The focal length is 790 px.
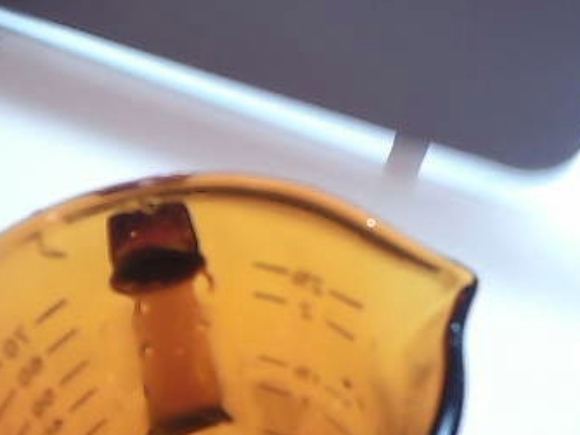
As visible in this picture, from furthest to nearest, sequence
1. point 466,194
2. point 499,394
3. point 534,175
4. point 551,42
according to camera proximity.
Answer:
point 534,175
point 466,194
point 551,42
point 499,394

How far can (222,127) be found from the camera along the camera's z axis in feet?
1.745

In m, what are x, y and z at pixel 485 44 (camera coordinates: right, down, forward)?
(0.115, -0.102, 0.461)

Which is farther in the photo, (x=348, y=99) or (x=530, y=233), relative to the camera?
(x=348, y=99)

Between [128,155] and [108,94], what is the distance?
8.6 centimetres

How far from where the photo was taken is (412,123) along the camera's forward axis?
50.6cm

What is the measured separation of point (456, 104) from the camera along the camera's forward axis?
489mm

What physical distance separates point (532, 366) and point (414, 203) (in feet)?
0.469

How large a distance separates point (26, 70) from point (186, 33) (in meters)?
0.120

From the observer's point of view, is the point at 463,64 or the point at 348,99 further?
the point at 348,99

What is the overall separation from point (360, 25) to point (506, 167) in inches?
5.10

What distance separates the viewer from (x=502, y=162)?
0.501 metres

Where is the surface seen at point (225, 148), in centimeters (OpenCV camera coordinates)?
(-4.1, -4.5, 50.6)

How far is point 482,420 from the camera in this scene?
33.5 centimetres

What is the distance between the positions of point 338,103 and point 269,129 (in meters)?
0.053

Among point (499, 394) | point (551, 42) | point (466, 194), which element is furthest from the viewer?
point (466, 194)

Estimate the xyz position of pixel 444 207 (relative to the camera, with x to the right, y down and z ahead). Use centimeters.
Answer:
(9.5, -0.7, 48.6)

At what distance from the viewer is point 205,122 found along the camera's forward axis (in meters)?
0.533

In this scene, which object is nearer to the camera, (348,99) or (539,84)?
(539,84)

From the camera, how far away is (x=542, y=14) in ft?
1.446

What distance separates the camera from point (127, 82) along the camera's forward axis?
567 mm

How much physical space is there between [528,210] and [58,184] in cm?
28.7

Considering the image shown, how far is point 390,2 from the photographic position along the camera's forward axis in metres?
0.469
